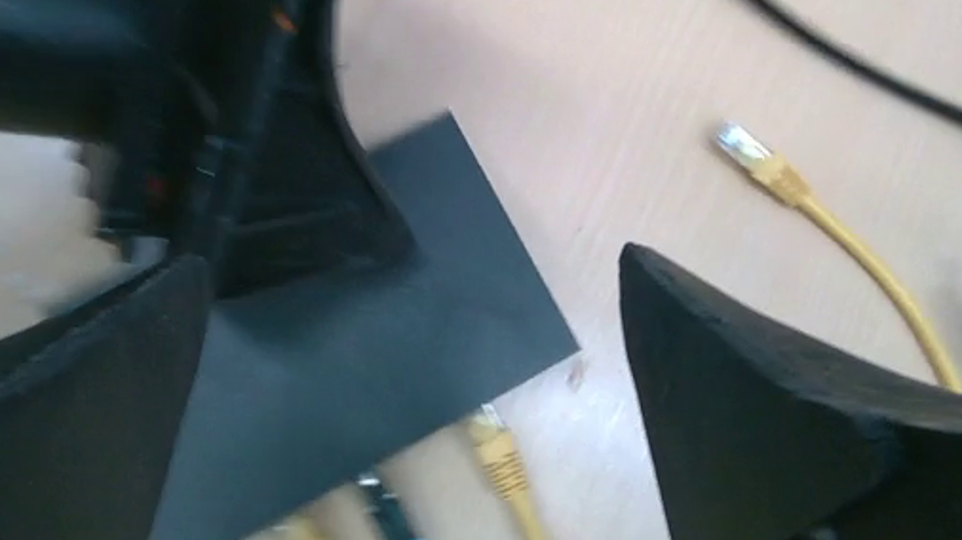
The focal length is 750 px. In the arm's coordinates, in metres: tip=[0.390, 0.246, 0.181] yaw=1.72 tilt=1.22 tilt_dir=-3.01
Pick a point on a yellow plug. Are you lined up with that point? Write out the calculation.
Yellow plug: at (493, 440)
Going straight down, the gripper lands at: (407, 344)
Error right in the image ≈ 0.031 m
Error up in the image ≈ -0.033 m
Image right, in the arm's axes = (cos(yaw), sin(yaw)) = (cos(1.72), sin(1.72)) = (-0.149, 0.989)
Image up, in the arm's axes = (-sin(yaw), cos(yaw)) = (-0.989, -0.149)
Move = error right · image right + error up · image up = 0.031 · (-0.149, 0.989) + (-0.033) · (-0.989, -0.149) = (0.028, 0.036) m
New position = tip + move = (0.390, 0.246) + (0.028, 0.036) = (0.418, 0.282) m
Distance to move = √(0.028² + 0.036²) = 0.046 m
Lined up (within 0.02 m)? 0.046 ≥ 0.02, so no
